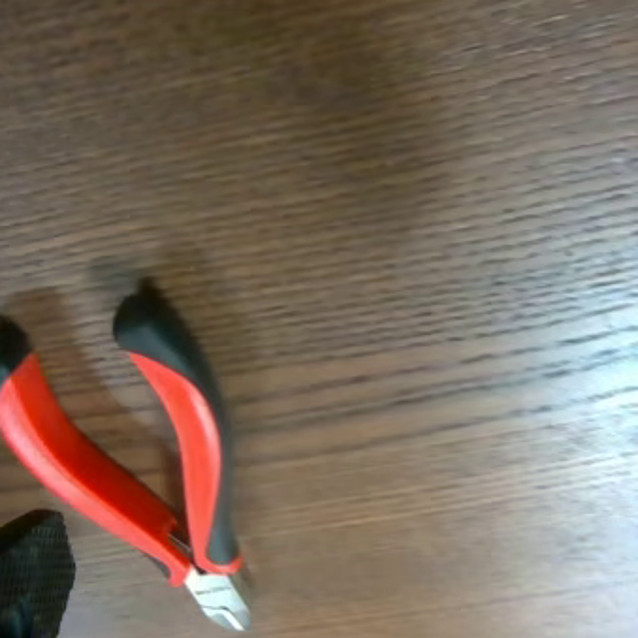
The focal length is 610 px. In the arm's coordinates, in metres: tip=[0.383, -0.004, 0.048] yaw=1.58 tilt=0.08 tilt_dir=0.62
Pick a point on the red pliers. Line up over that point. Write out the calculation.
Red pliers: at (76, 471)
Going straight down, the gripper lands at: (355, 354)
Offset right in the image ≈ -0.067 m
Offset up in the image ≈ -0.025 m
Image right, in the arm's axes = (cos(yaw), sin(yaw)) = (cos(1.58), sin(1.58)) = (-0.009, 1.000)
Image up, in the arm's axes = (-sin(yaw), cos(yaw)) = (-1.000, -0.009)
Move = offset right × image right + offset up × image up = -0.067 × (-0.009, 1.000) + (-0.025) × (-1.000, -0.009) = (0.026, -0.067) m
Target = tip + move = (0.383, -0.004) + (0.026, -0.067) = (0.409, -0.071) m
Length of the move = √(0.026² + (-0.067)²) = 0.072 m
Lined up to begin with (within 0.02 m)? 0.072 ≥ 0.02, so no
